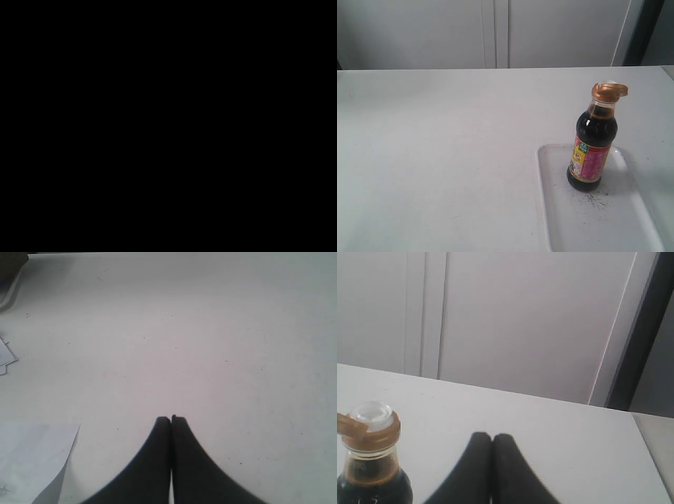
how far do the fingers have to go forward to get to the whitish spout at (x=374, y=414)
I need it in mm. -> Depth-wise, along the approach, the whitish spout at (x=374, y=414) lies in front of the fingers by 132 mm.
My fingers vs the whitish spout at (x=374, y=414): how far apart, left to right in mm? -> Compared with the fingertips, the whitish spout at (x=374, y=414) sits off to the side by 84 mm to the left.
